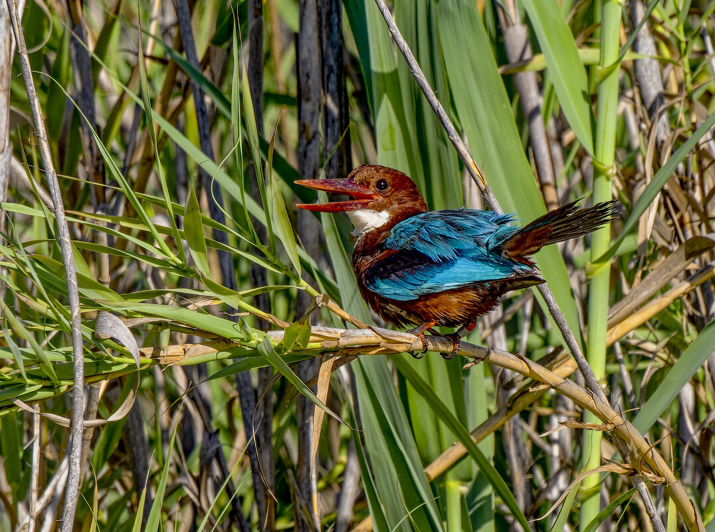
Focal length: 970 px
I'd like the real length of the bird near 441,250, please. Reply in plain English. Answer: Around 27.4 cm long.
